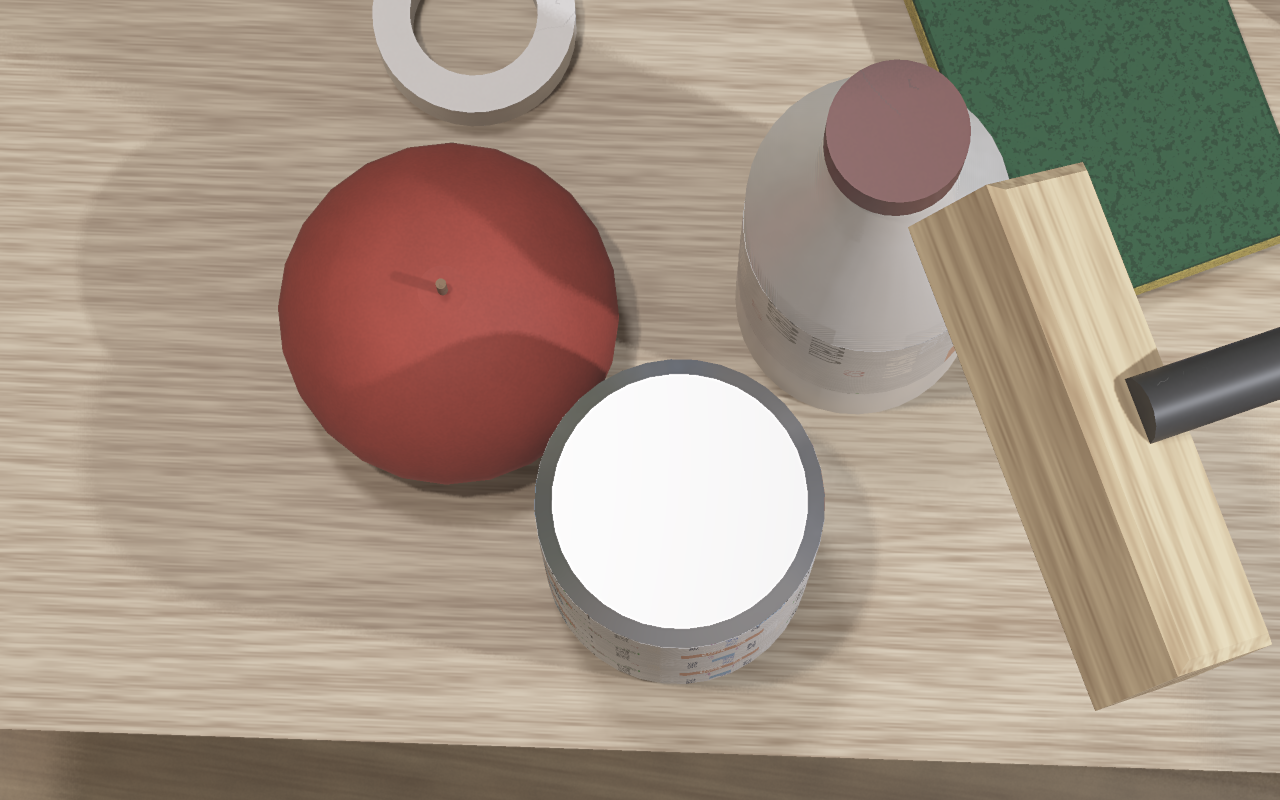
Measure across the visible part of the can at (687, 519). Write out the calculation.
Real size ~ 6.5 cm
Opposite edges: (539, 542), (824, 499)
Size in pixels = sqrt((824 - 539)**2 + (542 - 499)**2) = 288 px
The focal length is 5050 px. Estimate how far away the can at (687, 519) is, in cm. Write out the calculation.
Distance = focal length * real size / size in pixels = 5050 * 6.5 / 288 = 114.0 cm
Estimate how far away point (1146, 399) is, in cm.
86.2
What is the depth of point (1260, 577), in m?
1.264
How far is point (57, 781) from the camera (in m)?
2.011
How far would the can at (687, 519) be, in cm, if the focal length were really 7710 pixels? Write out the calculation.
Distance = focal length * real size / size in pixels = 7710 * 6.5 / 288 = 174.0 cm
